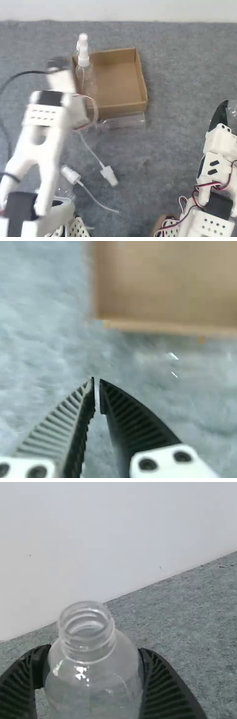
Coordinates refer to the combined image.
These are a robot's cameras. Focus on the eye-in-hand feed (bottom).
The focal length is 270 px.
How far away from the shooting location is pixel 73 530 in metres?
0.454

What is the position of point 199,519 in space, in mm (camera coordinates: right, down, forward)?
(156, -157, 539)

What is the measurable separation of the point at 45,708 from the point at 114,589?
0.879 ft

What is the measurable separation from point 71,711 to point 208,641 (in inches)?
11.51

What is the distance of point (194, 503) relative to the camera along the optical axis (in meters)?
0.520

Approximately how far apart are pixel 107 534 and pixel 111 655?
39.1cm

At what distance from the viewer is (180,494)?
1.650ft

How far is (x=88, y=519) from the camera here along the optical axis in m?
0.457

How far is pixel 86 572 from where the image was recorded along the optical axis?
0.493 m

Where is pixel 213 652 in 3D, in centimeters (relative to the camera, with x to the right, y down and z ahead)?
(11.8, 6.6, 35.1)

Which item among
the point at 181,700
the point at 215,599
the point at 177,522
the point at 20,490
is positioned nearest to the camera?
the point at 181,700

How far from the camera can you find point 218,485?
524 mm

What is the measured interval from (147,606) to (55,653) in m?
0.377

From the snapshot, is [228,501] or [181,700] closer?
[181,700]

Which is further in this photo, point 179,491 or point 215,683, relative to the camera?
point 179,491

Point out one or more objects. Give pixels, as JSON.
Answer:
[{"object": "clear round bottle", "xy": [86, 676]}]

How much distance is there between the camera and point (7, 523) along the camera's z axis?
41.2 centimetres

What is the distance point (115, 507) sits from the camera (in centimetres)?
46.6
